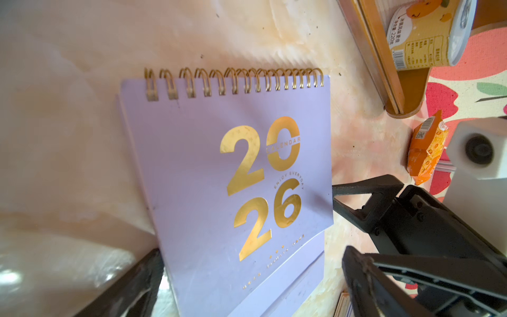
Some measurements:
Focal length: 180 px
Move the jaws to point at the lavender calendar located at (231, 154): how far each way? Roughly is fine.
Left: 1 centimeter / up: 4 centimeters
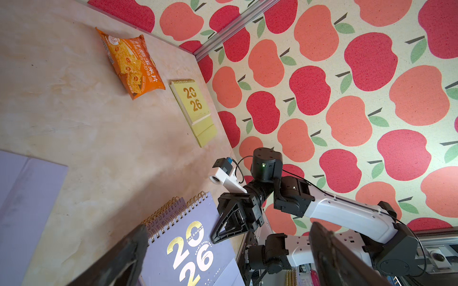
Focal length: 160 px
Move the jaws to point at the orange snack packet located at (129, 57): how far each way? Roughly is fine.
Left: 20 centimeters / up: 8 centimeters
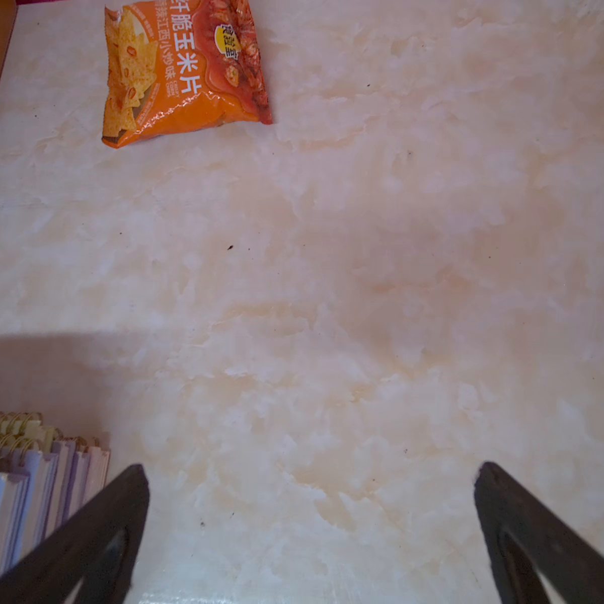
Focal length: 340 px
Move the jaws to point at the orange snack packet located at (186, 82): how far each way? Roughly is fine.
Left: 10 centimeters / up: 11 centimeters
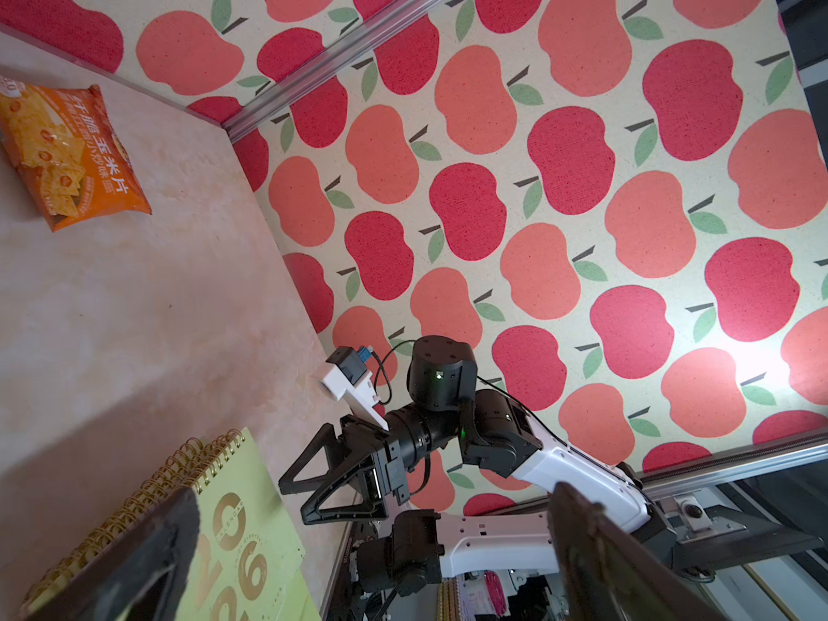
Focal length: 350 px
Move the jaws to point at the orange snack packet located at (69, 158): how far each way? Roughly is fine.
Left: 27 centimeters / up: 6 centimeters
